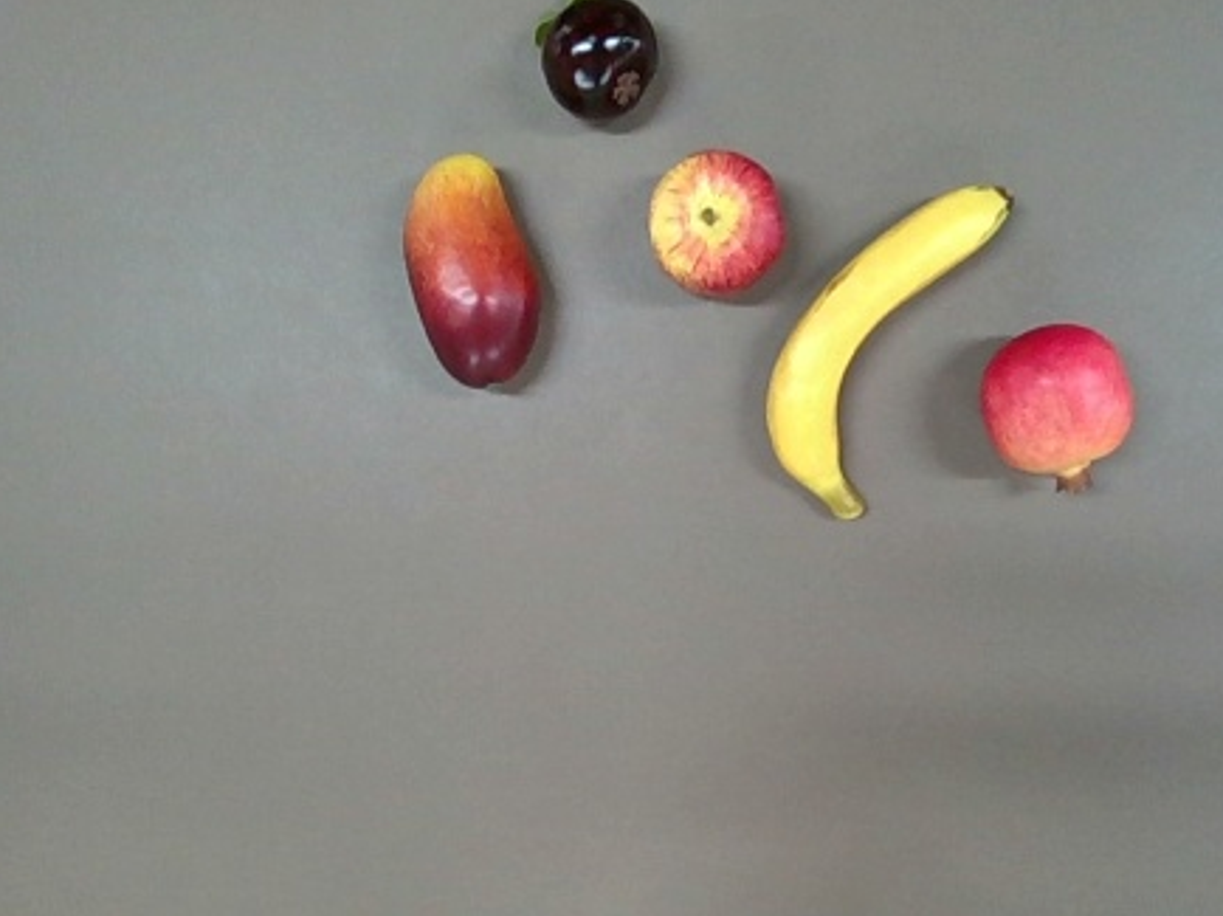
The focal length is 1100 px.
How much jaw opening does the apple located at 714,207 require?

6.9 cm.

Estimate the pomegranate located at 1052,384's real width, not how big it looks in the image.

7.8 cm.

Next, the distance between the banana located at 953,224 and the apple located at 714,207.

12.7 cm.

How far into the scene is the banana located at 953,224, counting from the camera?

56.8 cm.

